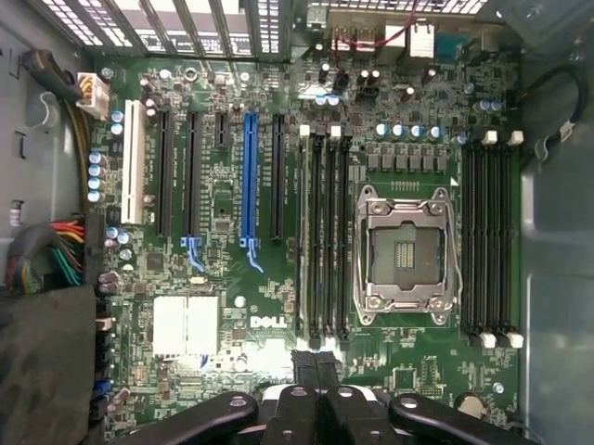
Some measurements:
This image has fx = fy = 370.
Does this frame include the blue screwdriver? No.
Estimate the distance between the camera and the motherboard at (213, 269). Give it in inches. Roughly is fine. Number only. 10
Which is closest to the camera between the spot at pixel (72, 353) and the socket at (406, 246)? spot at pixel (72, 353)
